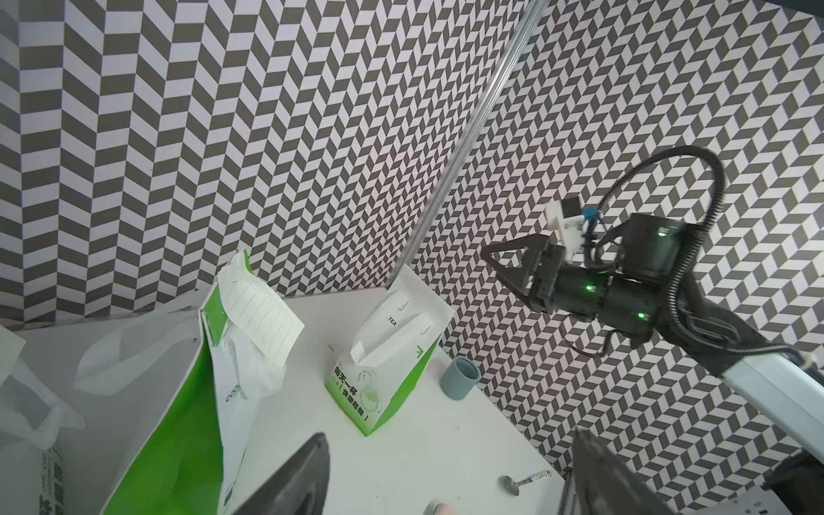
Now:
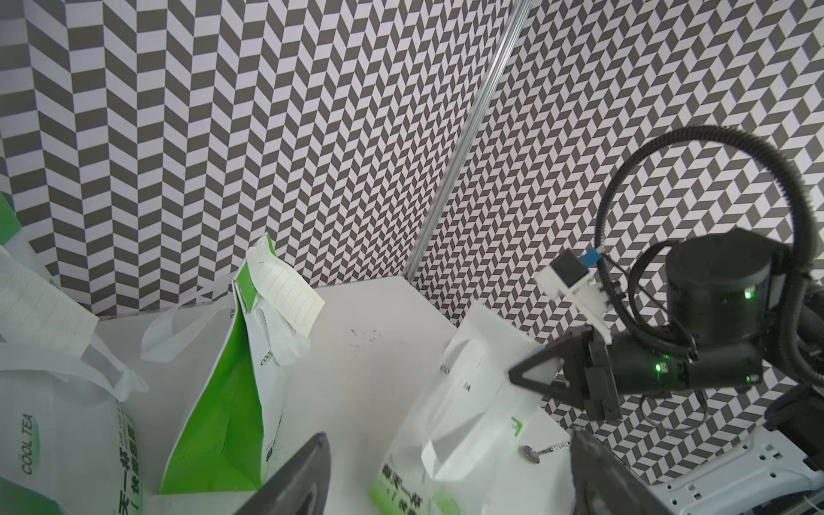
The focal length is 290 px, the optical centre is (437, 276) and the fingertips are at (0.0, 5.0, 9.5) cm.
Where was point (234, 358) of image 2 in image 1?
[194, 393]
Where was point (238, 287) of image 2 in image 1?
[206, 317]
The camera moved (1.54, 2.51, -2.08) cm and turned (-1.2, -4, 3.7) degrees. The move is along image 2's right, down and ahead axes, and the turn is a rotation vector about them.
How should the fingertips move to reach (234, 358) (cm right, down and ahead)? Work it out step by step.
In image 1: (194, 393)
Lens distortion: small
With the camera's turn undone = (194, 393) rotated by (1.2, 4, -3.7) degrees = (236, 394)
Parallax in y = 394 - 358 = 36 px
Pixels from centre = 394 - 276 = 118 px
Depth = (focal length * move down - pixels from centre * move ahead) / parallax = (290 * 2.51 - 118 * (-2.08)) / 36 = (727.9 - (-245.44)) / 36 = 973.34 / 36 = 27.0 cm
Right of the camera: about -19.1 cm
Down from the camera: about 7.3 cm
From the fingertips = (right, down, depth) - fingertips = (-19.1, 7.3, 27.0) - (0.0, 5.0, 9.5) = (-19.1, 2.3, 17.5) cm
Between the fingers? no
